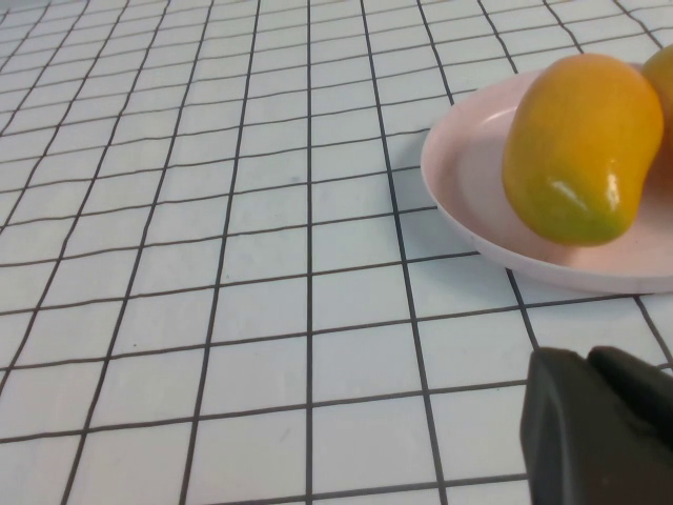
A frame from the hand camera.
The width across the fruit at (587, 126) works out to 6 centimeters.
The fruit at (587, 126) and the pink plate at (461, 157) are 10 centimeters apart.
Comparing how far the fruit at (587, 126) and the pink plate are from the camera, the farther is the pink plate.
